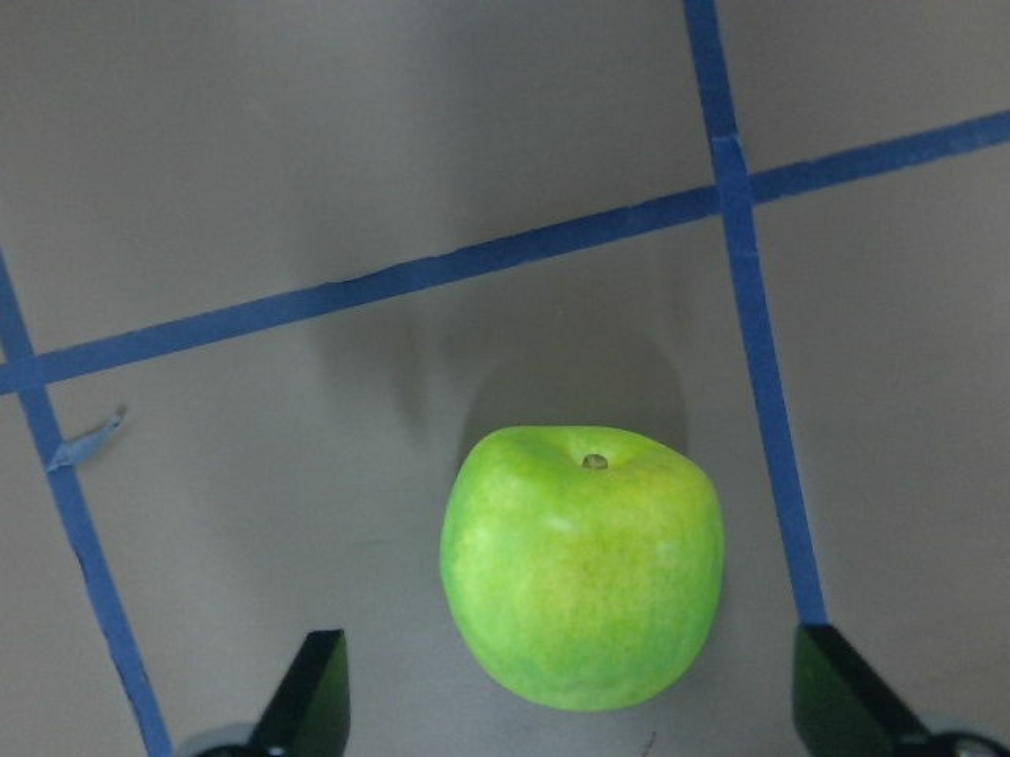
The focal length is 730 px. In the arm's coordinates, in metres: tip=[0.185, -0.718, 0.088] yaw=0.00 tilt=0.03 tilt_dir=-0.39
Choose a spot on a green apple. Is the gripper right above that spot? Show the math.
Green apple: pixel (581, 563)
Where the gripper would land: (557, 602)
Error right in the image ≈ 0.007 m
Error up in the image ≈ 0.009 m
Image right, in the arm's axes = (cos(yaw), sin(yaw)) = (cos(0.00), sin(0.00)) = (1.000, 0.000)
Image up, in the arm's axes = (-sin(yaw), cos(yaw)) = (0.000, 1.000)
Move = error right × image right + error up × image up = 0.007 × (1.000, 0.000) + 0.009 × (0.000, 1.000) = (0.007, 0.009) m
New position = tip + move = (0.185, -0.718) + (0.007, 0.009) = (0.192, -0.709) m
Length of the move = √(0.007² + 0.009²) = 0.011 m
Lined up (within 0.02 m)? 0.011 < 0.02, so yes
